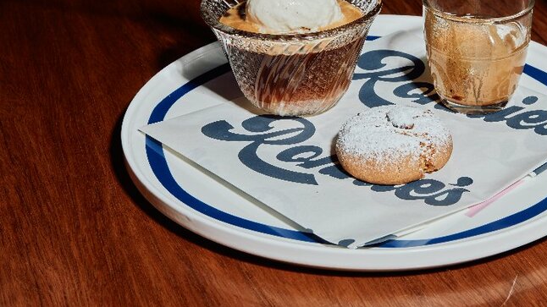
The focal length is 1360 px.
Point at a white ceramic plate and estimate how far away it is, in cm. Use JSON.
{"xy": [406, 252], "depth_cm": 66.2}
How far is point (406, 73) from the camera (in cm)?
84.9
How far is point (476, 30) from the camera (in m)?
0.802
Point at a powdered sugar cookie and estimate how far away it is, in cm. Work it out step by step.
Pixel: (393, 145)
Endpoints: (336, 149), (452, 139)
Size in the image = √((452 - 336)² + (149 - 139)²) = 116 px
Physical size ≈ 6.2 cm
Depth = focal length · physical size / size in the image = 1360 · 6.2 / 116 = 72.7 cm
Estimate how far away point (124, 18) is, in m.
0.952
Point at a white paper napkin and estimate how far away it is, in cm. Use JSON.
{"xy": [347, 200], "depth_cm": 70.4}
